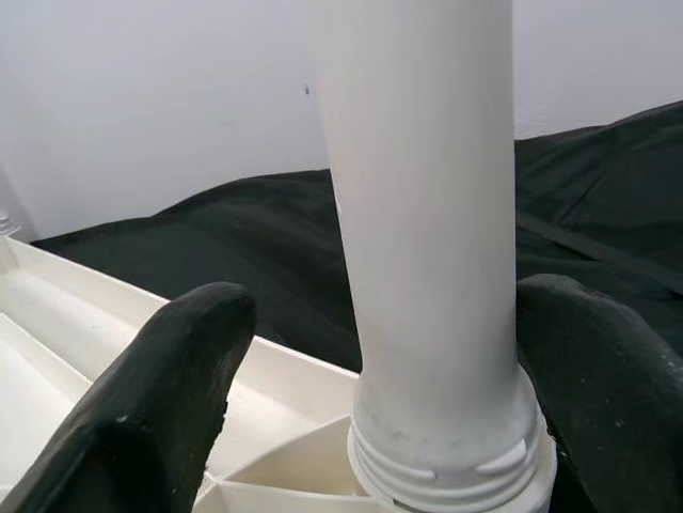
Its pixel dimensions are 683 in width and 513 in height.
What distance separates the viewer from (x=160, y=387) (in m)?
0.06

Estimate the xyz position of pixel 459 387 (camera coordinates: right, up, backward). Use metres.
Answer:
(0.024, -0.028, -0.088)

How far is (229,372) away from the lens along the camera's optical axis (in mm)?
86

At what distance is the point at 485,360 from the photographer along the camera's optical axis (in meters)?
0.09

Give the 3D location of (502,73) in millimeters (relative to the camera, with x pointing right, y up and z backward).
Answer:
(28, 31, -73)

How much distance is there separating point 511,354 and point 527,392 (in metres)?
0.01

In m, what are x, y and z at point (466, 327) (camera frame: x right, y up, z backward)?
(0.025, -0.015, -0.085)

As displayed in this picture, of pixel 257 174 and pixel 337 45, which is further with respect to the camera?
pixel 257 174

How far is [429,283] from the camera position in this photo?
8.2 centimetres

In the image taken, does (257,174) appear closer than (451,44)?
No

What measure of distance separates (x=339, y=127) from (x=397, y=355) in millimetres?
47

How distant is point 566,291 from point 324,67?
0.06 m

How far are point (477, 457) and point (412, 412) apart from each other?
0.053 ft

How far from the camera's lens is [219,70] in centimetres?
48.7

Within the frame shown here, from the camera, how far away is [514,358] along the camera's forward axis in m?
0.09

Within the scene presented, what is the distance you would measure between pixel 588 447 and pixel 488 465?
0.02m

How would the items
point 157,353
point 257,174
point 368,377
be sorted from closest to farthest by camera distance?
point 157,353
point 368,377
point 257,174

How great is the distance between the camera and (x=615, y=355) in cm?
6.5

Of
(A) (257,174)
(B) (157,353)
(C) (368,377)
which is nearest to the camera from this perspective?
(B) (157,353)

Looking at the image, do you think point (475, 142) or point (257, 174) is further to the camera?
point (257, 174)

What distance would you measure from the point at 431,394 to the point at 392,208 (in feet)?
0.13

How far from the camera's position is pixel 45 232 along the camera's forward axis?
48.1cm

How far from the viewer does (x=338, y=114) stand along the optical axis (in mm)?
76
